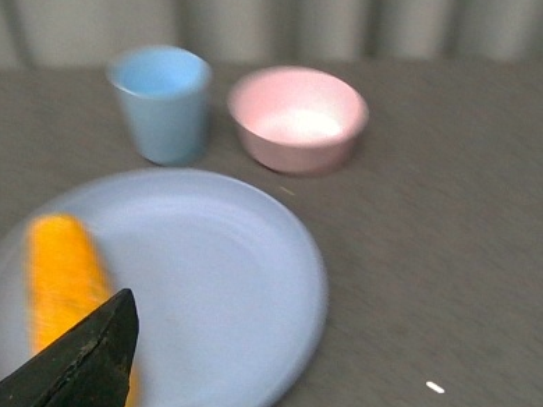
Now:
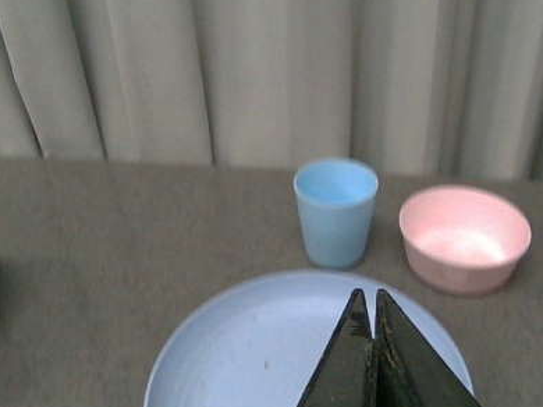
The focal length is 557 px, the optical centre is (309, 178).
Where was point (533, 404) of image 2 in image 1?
[371, 266]
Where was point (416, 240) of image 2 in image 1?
[252, 126]
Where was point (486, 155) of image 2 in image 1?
[321, 35]
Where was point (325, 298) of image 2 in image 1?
[164, 197]
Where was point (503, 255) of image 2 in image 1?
[340, 133]
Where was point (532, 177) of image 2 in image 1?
[367, 54]
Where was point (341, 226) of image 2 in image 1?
[172, 118]
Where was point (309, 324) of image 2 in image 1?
[148, 222]
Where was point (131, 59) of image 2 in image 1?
out of view
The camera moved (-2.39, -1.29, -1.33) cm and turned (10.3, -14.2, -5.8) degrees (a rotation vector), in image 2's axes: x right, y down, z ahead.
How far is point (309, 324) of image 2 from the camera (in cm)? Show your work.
Same point in image 1: (148, 222)
Lens distortion: small
Without the rotation = (148, 222) rotated by (-10.3, 14.2, 5.8) degrees = (279, 312)
Disparity in x = 279 − 309 = -30 px
Pixels from centre = 279 − 309 = -30 px
Depth = (focal length × move right − pixels from centre × move ahead) ÷ disparity = (557 × (-2.39) − (-30) × (-1.33)) ÷ (-30) = (-1331.23 − 39.9) ÷ (-30) = -1371.13 ÷ (-30) = 45.7 cm
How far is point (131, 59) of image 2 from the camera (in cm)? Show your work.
Same point in image 1: out of view, so can't triangulate
Depth by eye ≈ 62.3 cm
